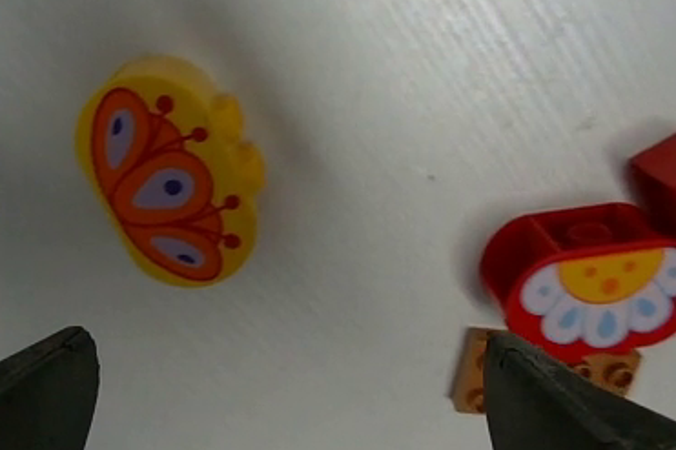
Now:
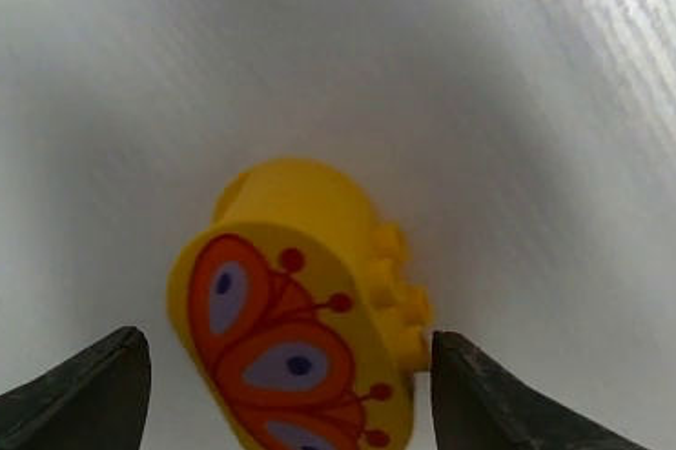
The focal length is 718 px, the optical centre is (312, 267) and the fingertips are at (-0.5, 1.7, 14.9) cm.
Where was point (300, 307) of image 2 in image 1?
[172, 140]
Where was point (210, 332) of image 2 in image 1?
[108, 167]
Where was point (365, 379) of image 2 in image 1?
[220, 194]
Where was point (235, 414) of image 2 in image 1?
[128, 233]
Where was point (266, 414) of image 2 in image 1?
[151, 231]
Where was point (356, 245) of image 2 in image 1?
[206, 94]
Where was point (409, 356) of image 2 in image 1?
[250, 179]
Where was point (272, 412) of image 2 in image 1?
[155, 229]
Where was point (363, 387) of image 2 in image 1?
[219, 199]
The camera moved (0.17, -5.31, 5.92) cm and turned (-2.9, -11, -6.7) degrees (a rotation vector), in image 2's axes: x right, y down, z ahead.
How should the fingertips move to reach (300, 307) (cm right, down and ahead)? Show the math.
In image 1: (172, 140)
Lens distortion: small
Corrected for the turn = (172, 140) rotated by (2.9, 11, 6.7) degrees = (328, 97)
Parallax in y = 97 − 307 = -210 px
Pixels from centre = 97 − 267 = -170 px
Depth = (focal length × move down − pixels from centre × move ahead) / parallax = (718 × (-5.31) − (-170) × 5.92) / (-210) = (-3812.58 − (-1006.4)) / (-210) = -2806.18 / (-210) = 13.4 cm
Right of the camera = (x − centre x) × depth / focal length = (300 − 312) × 13.4 / 718 = -0.2 cm
Down from the camera = (y − centre y) × depth / focal length = (307 − 267) × 13.4 / 718 = 0.7 cm
Offset = (right, down, depth) − fingertips = (-0.2, 0.7, 13.4) − (-0.5, 1.7, 14.9) = (0.3, -1.0, -1.5) cm
Between the fingers? no
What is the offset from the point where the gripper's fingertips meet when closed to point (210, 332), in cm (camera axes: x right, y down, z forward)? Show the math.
In image 1: (108, 167)
Lens distortion: small
Corrected for the turn = (108, 167) rotated by (2.9, 11, 6.7) degrees = (264, 119)
Parallax in y = 119 − 332 = -213 px
Pixels from centre = 119 − 267 = -148 px
Depth = (focal length × move down − pixels from centre × move ahead) / parallax = (718 × (-5.31) − (-148) × 5.92) / (-213) = (-3812.58 − (-876.16)) / (-213) = -2936.42 / (-213) = 13.8 cm
Right of the camera = (x − centre x) × depth / focal length = (210 − 312) × 13.8 / 718 = -2.0 cm
Down from the camera = (y − centre y) × depth / focal length = (332 − 267) × 13.8 / 718 = 1.2 cm
Offset = (right, down, depth) − fingertips = (-2.0, 1.2, 13.8) − (-0.5, 1.7, 14.9) = (-1.5, -0.5, -1.1) cm
Between the fingers? maybe
